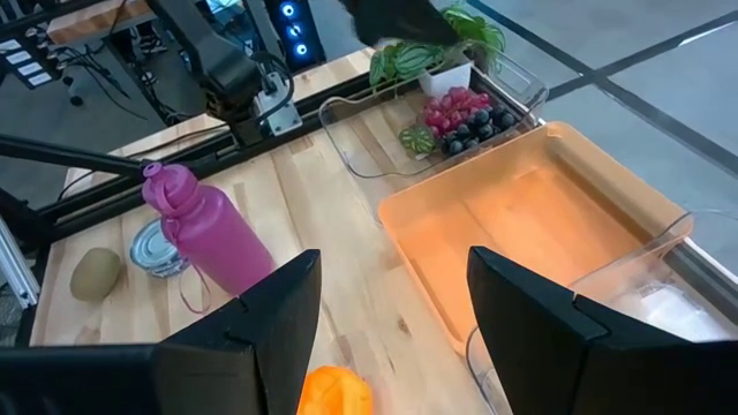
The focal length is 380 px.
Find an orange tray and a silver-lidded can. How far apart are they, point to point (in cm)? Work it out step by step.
Orange tray: pixel (542, 201), depth ≈ 46.1 cm
Silver-lidded can: pixel (155, 254), depth ≈ 49.4 cm
Difference in the image plane ≈ 50.2 cm
Depth difference = 49.4 - 46.1 = 3.3 cm
Straight-line distance = sqrt(difference in the image plane^2 + depth difference^2) = sqrt(50.2^2 + 3.3^2) = 50.3 cm
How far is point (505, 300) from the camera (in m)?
0.083
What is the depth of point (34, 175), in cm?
210.3
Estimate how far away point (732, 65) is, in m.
1.658
